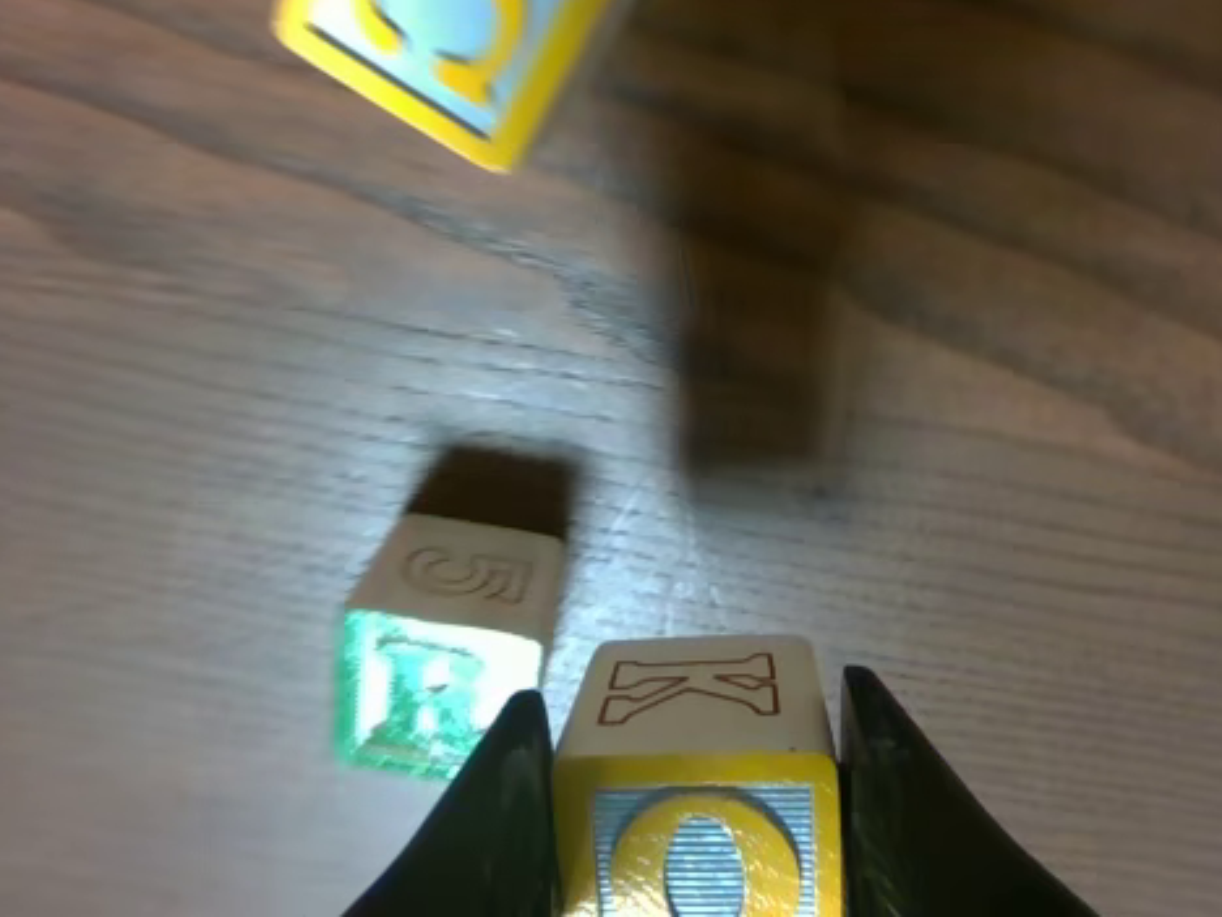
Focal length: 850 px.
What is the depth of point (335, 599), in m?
0.15
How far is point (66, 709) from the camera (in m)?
0.17
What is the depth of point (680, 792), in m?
0.08
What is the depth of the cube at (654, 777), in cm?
8.1
